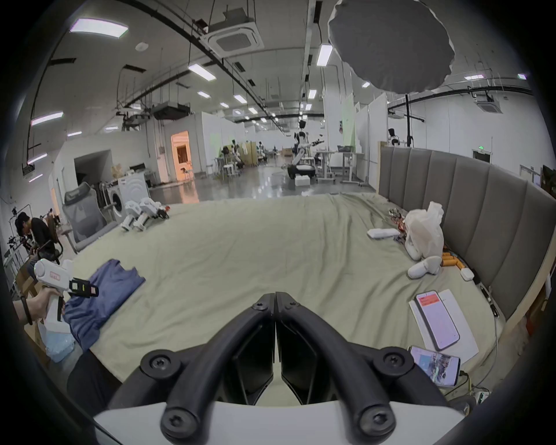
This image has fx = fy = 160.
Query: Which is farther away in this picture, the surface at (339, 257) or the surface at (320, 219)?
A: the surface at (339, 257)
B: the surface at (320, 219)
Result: B
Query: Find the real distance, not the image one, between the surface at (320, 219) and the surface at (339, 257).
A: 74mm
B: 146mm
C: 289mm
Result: C
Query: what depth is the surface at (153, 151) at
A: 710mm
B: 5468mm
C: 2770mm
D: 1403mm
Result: B
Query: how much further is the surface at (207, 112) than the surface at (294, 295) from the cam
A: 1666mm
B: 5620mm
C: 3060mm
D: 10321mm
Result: B
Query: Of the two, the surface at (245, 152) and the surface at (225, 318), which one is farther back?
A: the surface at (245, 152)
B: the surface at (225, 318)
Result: A
